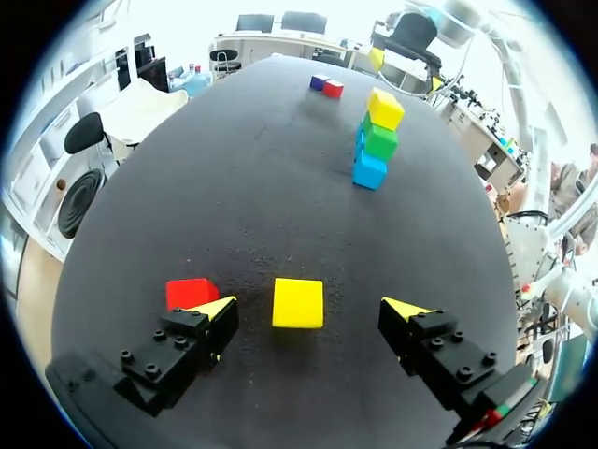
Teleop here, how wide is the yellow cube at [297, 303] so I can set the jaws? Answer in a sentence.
The true width of the yellow cube at [297, 303] is 3.1 centimetres.
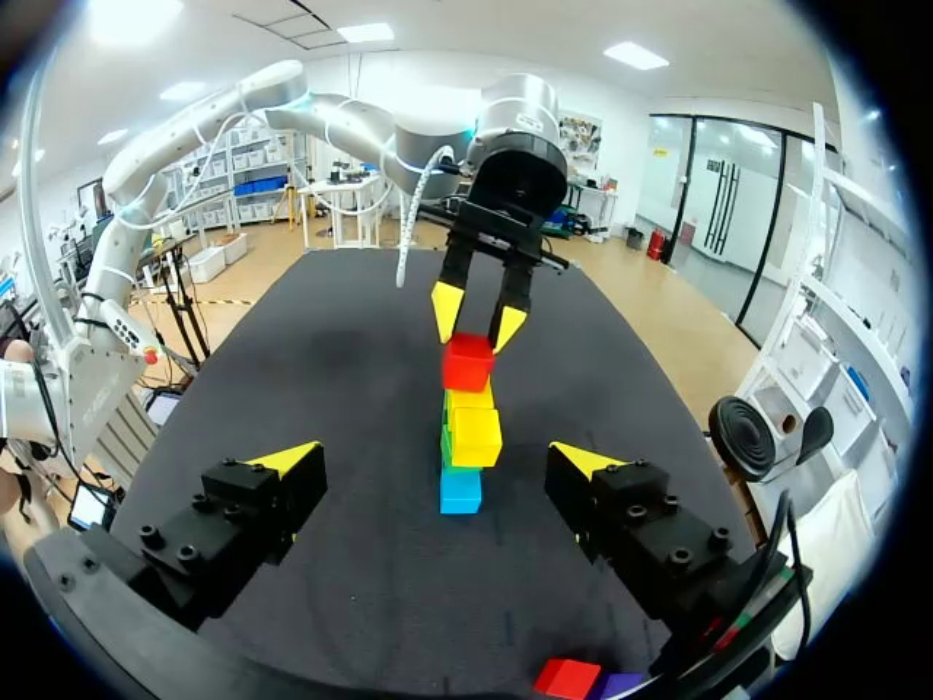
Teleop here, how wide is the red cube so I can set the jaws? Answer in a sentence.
The true width of the red cube is 3.4 centimetres.
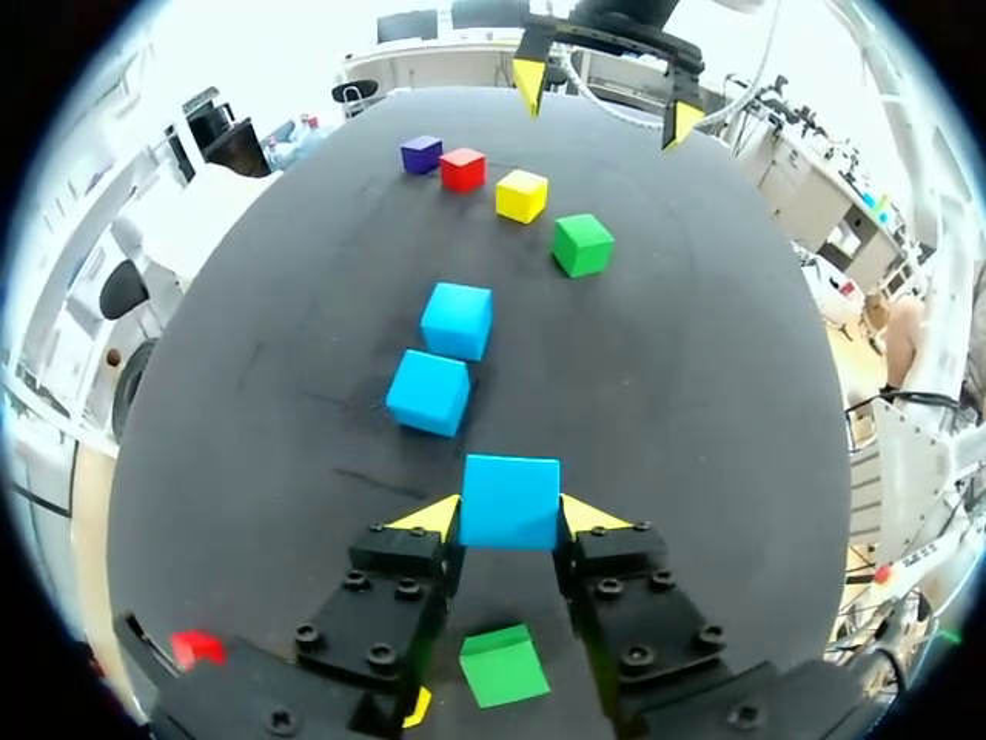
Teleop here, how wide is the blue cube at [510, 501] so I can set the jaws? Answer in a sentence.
The true width of the blue cube at [510, 501] is 3.1 centimetres.
